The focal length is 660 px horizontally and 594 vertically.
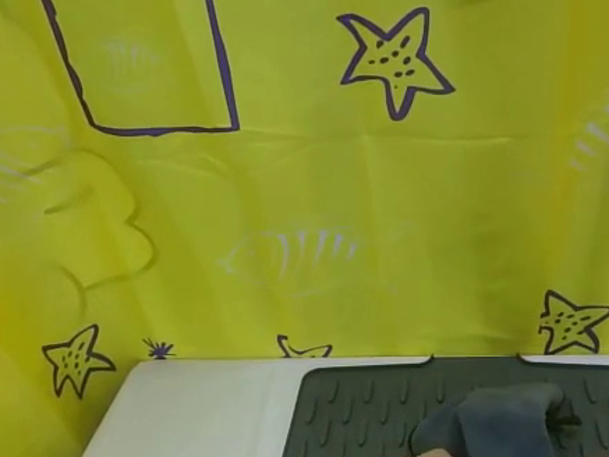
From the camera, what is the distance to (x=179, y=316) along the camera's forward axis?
30.98 inches

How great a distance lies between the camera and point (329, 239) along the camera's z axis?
68.6cm

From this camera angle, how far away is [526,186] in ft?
2.022

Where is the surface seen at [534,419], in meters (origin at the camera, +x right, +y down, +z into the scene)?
(0.193, 0.177, 0.523)

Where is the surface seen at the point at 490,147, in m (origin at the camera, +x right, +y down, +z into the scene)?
(0.171, -0.082, 0.599)

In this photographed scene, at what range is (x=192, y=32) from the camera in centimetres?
55.3

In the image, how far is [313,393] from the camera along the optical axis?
728 millimetres

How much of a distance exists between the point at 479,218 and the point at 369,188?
115 mm

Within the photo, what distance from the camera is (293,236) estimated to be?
678 millimetres

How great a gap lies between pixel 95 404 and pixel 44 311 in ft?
0.524

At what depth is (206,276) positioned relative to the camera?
2.395 feet

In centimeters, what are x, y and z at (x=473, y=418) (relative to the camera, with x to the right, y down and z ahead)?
(14.7, 18.4, 54.8)

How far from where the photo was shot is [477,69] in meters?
0.562

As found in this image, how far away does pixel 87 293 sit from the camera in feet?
2.541
